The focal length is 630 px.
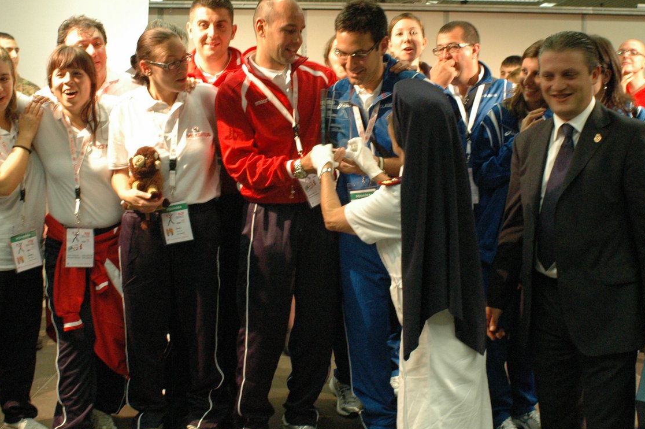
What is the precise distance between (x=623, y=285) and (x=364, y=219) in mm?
828

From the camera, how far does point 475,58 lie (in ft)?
10.8

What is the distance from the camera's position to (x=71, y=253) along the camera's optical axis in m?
2.64

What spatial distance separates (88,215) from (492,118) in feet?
6.08

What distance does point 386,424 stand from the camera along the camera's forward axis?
8.89 feet

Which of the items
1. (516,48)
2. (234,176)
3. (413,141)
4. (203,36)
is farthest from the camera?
(516,48)

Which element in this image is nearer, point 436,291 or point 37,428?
point 436,291

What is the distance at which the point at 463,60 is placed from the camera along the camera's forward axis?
3232 millimetres

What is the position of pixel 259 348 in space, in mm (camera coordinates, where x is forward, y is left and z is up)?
(2670, 269, -566)

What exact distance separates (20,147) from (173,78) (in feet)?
2.25

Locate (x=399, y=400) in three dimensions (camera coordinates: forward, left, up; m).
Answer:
(1.98, -0.24, -0.58)

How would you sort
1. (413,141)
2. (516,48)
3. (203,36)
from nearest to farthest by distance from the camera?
1. (413,141)
2. (203,36)
3. (516,48)

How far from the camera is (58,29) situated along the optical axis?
3817 millimetres

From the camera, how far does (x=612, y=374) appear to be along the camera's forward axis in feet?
6.49

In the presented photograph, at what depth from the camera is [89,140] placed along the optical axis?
268cm

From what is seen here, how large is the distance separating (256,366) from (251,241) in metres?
0.53

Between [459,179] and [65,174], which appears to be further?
[65,174]

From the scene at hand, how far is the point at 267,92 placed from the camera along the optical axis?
2.56 m

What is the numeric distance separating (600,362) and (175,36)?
1997 mm

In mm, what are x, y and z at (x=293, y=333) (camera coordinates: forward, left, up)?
(2732, 124, -517)

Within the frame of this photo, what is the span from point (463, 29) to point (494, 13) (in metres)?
1.70

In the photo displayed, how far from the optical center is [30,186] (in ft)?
8.86

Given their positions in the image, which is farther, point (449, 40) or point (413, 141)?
point (449, 40)
